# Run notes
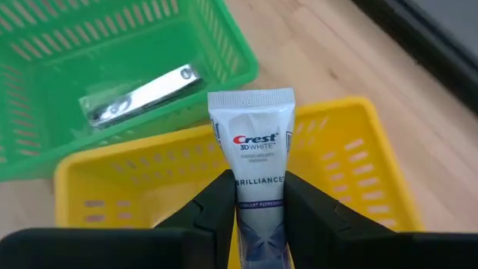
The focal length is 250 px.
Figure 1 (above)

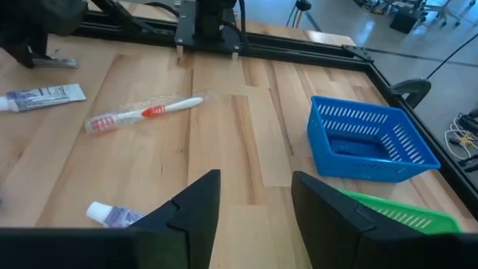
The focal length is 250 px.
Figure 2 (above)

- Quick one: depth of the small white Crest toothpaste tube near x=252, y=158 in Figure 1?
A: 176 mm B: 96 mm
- B
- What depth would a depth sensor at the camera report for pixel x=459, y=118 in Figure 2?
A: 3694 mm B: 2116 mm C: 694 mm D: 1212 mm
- B
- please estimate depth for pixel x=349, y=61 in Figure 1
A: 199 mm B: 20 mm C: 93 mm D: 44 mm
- A
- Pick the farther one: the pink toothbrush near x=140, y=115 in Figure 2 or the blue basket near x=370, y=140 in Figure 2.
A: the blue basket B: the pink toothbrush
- A
